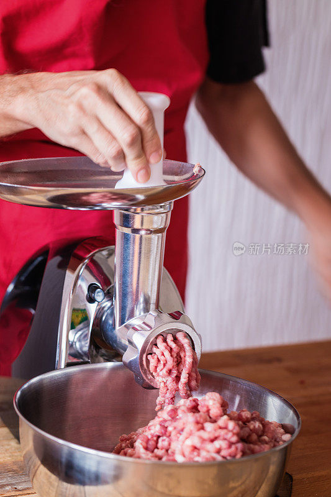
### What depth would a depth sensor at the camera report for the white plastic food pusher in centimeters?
80.6

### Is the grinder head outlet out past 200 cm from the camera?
No

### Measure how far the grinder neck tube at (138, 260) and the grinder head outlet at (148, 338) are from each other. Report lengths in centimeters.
7.6

